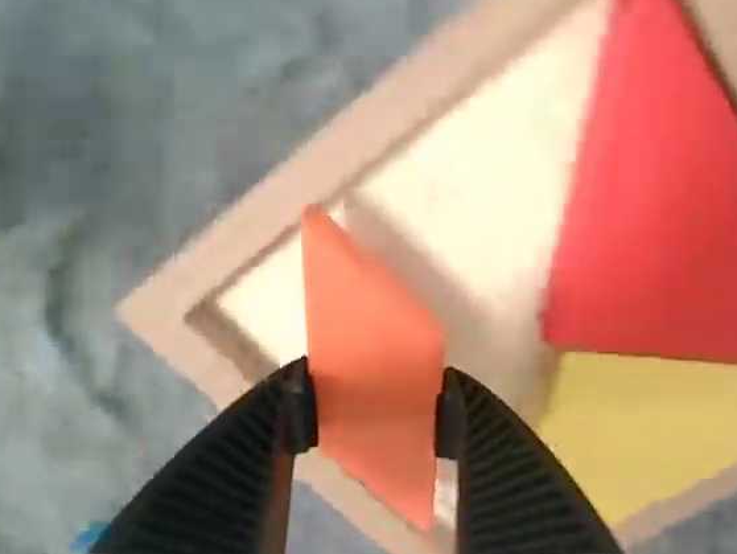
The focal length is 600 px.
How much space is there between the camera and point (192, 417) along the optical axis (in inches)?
5.60

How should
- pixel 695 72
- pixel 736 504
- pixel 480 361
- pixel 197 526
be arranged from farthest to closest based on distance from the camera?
pixel 736 504 → pixel 480 361 → pixel 695 72 → pixel 197 526

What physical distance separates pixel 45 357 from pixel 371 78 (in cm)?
9.4

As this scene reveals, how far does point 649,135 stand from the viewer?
0.352ft

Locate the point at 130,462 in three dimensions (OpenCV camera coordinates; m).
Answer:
(-0.058, 0.045, 0.147)

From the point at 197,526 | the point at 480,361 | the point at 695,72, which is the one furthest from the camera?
the point at 480,361

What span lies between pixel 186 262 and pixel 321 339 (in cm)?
3.1

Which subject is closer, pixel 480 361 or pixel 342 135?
pixel 342 135

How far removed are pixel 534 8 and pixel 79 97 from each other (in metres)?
0.083

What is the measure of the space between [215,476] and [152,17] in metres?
0.079

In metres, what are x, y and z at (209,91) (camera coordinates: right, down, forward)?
(-0.029, -0.034, 0.112)

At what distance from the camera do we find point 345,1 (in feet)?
0.347

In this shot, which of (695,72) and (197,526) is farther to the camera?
(695,72)

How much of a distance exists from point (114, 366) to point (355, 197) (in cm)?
6.8

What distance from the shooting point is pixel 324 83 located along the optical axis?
0.111 m

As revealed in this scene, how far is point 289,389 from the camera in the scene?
0.114 m

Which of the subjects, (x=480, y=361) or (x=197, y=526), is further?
(x=480, y=361)

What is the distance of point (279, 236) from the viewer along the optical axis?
118mm

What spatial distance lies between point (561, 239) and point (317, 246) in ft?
0.158

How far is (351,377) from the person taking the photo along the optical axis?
121 mm

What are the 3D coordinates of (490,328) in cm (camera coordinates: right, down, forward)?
(2.6, 1.1, 12.8)

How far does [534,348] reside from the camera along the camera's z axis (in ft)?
0.426

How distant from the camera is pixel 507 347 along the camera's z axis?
0.425ft
